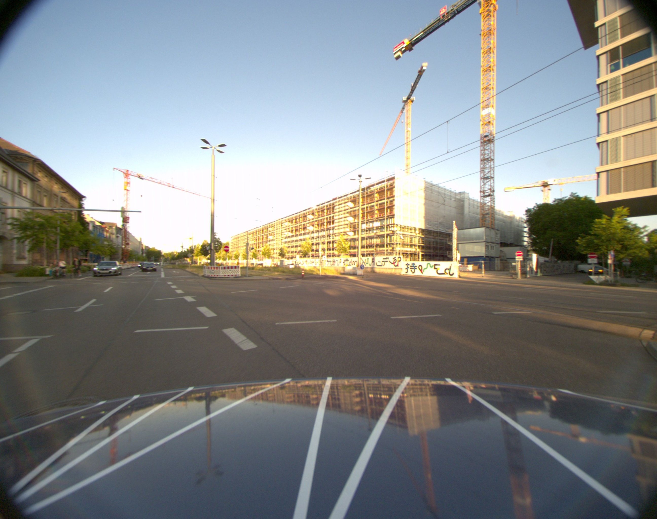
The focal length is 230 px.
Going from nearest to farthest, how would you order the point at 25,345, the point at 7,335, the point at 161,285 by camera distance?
the point at 25,345 < the point at 7,335 < the point at 161,285

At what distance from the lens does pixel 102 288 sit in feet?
46.6

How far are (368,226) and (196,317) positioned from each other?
173ft

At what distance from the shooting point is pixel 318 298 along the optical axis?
10.0 meters

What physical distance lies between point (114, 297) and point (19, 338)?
6368mm

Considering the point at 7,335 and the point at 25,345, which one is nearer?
the point at 25,345

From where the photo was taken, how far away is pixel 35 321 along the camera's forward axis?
6.29 metres

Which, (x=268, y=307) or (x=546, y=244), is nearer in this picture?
(x=268, y=307)

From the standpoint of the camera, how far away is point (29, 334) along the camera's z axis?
5.25m

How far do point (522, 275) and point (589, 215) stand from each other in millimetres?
63472

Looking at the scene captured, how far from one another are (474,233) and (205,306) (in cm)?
4959

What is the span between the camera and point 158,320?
6421 millimetres

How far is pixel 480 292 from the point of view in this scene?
13.2 m

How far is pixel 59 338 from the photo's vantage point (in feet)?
16.5

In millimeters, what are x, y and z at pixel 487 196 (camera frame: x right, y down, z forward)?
(36862, -15299, 53905)

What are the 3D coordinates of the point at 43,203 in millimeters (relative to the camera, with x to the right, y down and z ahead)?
(-40663, -8385, 32825)

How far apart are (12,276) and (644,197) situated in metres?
61.8

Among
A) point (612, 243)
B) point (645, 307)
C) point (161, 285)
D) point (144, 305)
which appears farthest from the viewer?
point (612, 243)

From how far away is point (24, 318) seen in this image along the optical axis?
6.71m

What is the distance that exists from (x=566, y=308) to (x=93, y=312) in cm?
1618

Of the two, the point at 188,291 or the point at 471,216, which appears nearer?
the point at 188,291

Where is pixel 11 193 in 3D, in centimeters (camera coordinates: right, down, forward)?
(-3549, -764, 2570)

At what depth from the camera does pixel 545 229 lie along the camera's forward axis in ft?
260
